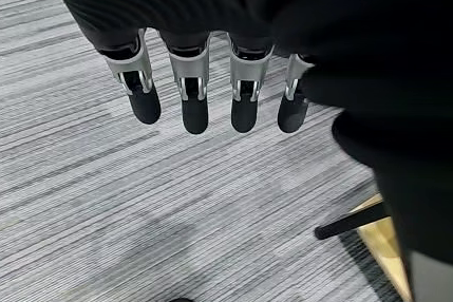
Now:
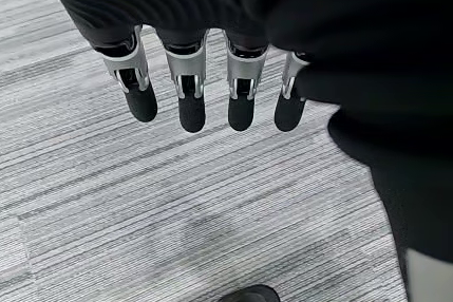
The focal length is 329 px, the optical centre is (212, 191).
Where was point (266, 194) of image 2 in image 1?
[183, 207]
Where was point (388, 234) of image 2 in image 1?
[298, 235]
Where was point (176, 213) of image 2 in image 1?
[89, 233]
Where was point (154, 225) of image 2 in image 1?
[64, 248]
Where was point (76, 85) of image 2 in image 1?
out of view
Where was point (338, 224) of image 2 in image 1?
[253, 230]
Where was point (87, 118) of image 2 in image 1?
out of view
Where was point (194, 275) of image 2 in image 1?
[111, 296]
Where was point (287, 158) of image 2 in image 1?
[202, 169]
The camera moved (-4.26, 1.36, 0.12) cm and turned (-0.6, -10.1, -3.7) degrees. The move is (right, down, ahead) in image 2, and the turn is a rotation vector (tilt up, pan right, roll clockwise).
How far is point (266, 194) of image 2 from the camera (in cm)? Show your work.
Match in image 1: (183, 207)
Lens distortion: small
Without the rotation = (183, 207) rotated by (0.6, 10.1, 3.7) degrees = (240, 204)
Shift in x = 240 - 266 = -26 px
Pixels from centre = 240 - 212 = 28 px
Depth = (focal length * move right - pixels from centre * move ahead) / shift = (329 * (-4.26) - 28 * 0.12) / (-26) = (-1401.54 - 3.36) / (-26) = -1404.9 / (-26) = 54.0 cm
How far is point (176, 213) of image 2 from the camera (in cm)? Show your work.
Match in image 1: (89, 233)
Lens distortion: small
Without the rotation = (89, 233) rotated by (0.6, 10.1, 3.7) degrees = (150, 222)
Shift in x = 150 - 176 = -26 px
Pixels from centre = 150 - 212 = -62 px
Depth = (focal length * move right - pixels from centre * move ahead) / shift = (329 * (-4.26) - (-62) * 0.12) / (-26) = (-1401.54 - (-7.44)) / (-26) = -1394.1 / (-26) = 53.6 cm
